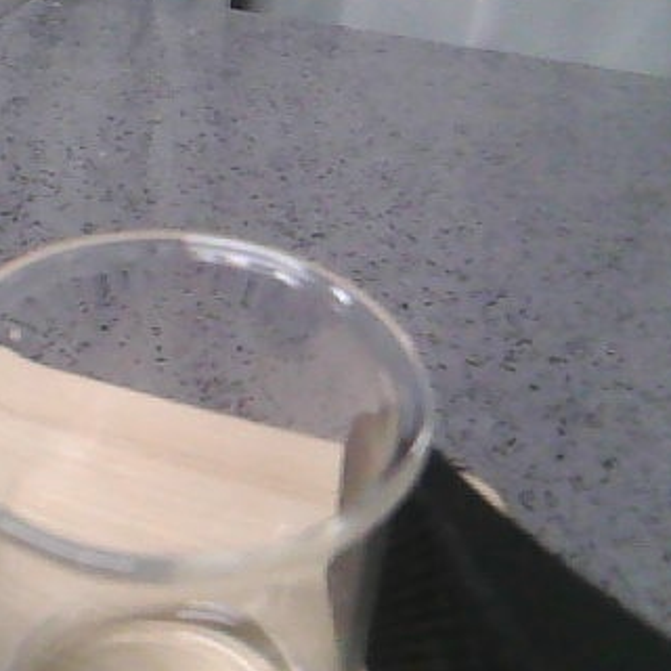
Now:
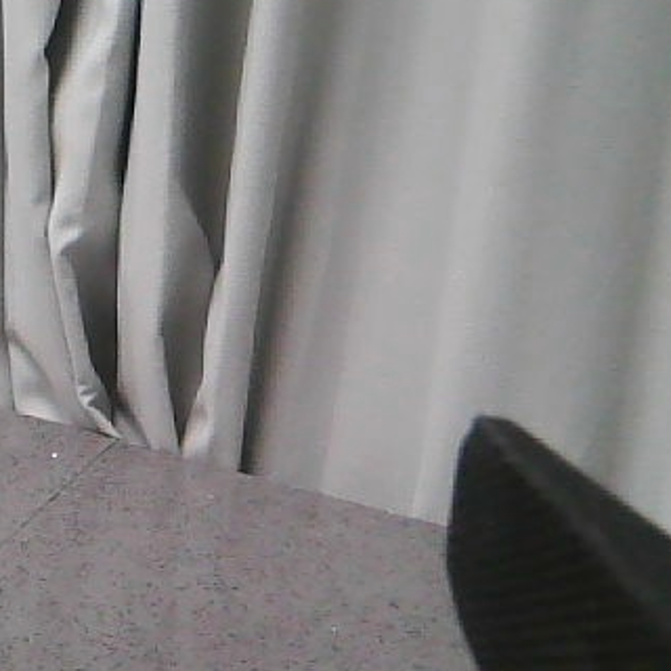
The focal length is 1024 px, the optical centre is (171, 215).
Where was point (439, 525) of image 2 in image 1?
[505, 52]
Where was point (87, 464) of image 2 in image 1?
[20, 1]
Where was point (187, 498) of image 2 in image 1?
[161, 32]
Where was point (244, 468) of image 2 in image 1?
[238, 4]
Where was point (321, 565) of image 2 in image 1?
[354, 94]
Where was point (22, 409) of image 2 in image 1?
out of view
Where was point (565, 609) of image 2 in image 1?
on the gripper
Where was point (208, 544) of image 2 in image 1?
[193, 76]
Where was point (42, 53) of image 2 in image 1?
out of view
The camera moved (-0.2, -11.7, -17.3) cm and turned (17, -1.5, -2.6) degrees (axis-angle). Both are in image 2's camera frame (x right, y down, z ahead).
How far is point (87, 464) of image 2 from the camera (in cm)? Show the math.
Match in image 1: (20, 1)
Lens distortion: small
Corrected for the turn = (20, 1) rotated by (-17, 1.5, 2.6) degrees = (53, 302)
Shift in y = 302 - 464 = -162 px
Pixels from centre = 302 - 215 = 87 px
Depth = (focal length * move down - pixels from centre * move ahead) / shift = (1024 * (-11.7) - 87 * (-17.3)) / (-162) = (-11980.8 - (-1505.1)) / (-162) = -10475.7 / (-162) = 64.7 cm
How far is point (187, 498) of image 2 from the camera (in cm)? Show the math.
Match in image 1: (161, 32)
Lens distortion: small
Corrected for the turn = (161, 32) rotated by (-17, 1.5, 2.6) degrees = (189, 339)
Shift in y = 339 - 498 = -159 px
Pixels from centre = 339 - 215 = 124 px
Depth = (focal length * move down - pixels from centre * move ahead) / shift = (1024 * (-11.7) - 124 * (-17.3)) / (-159) = (-11980.8 - (-2145.2)) / (-159) = -9835.6 / (-159) = 61.9 cm
